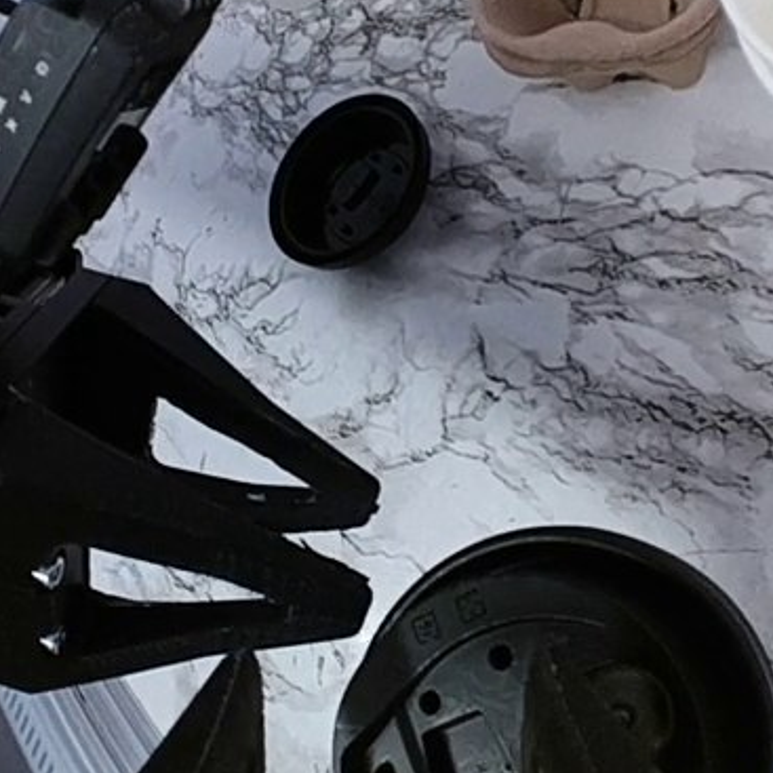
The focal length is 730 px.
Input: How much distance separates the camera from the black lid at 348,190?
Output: 0.352 metres
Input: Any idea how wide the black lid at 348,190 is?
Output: 0.089 metres
